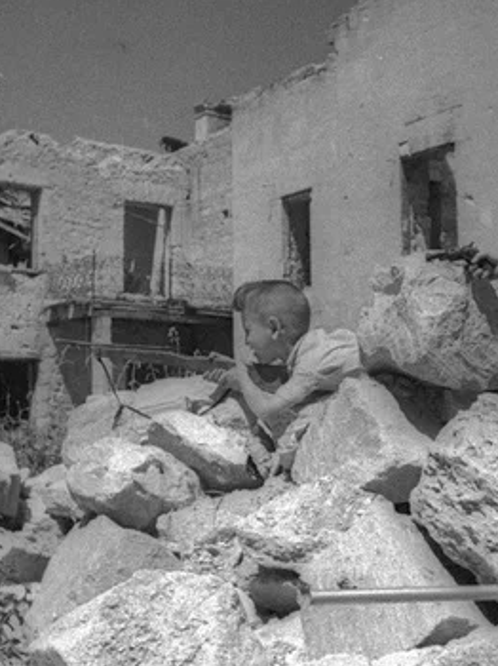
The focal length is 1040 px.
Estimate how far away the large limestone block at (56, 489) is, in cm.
464.8
